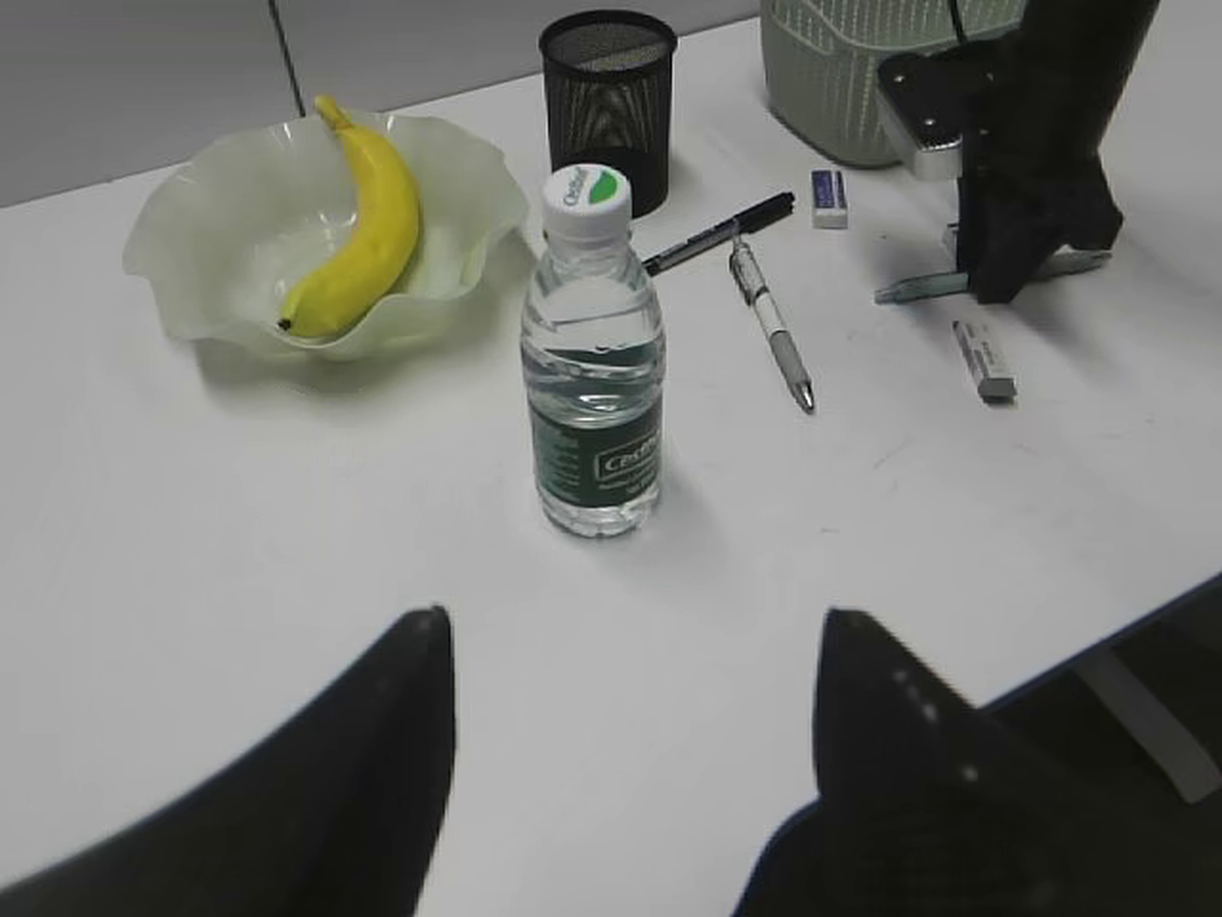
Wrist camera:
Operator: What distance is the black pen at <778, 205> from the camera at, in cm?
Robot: 59.9 centimetres
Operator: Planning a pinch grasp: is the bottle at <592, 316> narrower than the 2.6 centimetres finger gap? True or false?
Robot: False
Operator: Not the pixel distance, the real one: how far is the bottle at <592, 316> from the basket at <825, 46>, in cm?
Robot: 34.4 centimetres
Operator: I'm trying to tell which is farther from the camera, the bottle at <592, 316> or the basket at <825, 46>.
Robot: The basket
